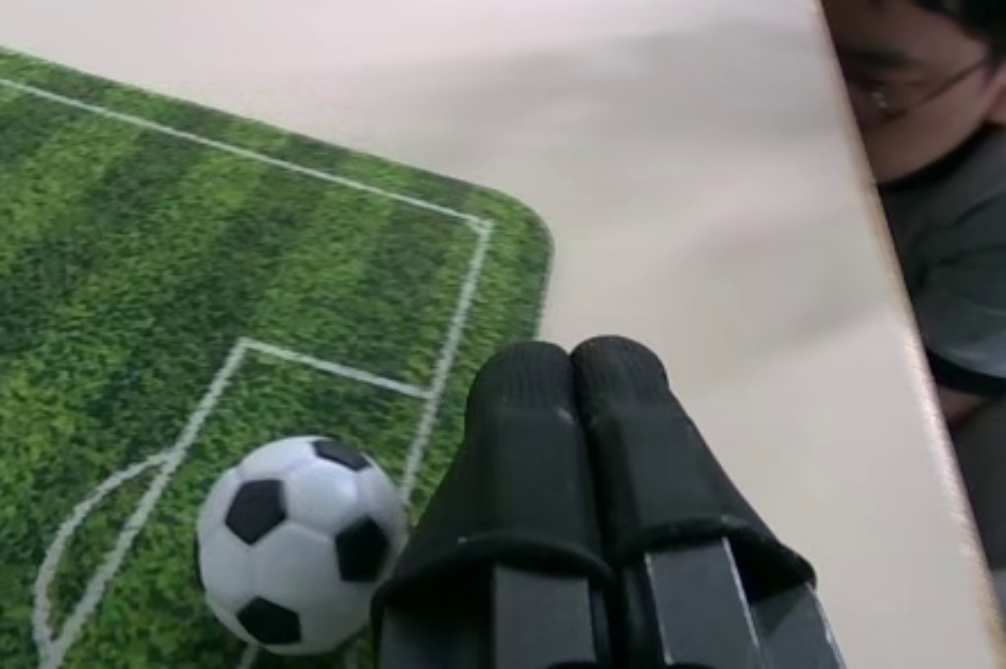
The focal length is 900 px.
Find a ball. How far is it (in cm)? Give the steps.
Position in the image: (303, 526)
Edge pixels: (248, 642), (340, 444)
Span in pixels = sqrt((340 - 248)**2 + (642 - 444)**2) = 218 px
Actual span ~ 2.4 cm
Distance from the camera = focal length * actual span / span in pixels = 900 * 2.4 / 218 = 9.9 cm
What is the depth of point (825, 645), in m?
0.063
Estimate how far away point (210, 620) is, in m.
0.104
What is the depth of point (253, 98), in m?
0.195
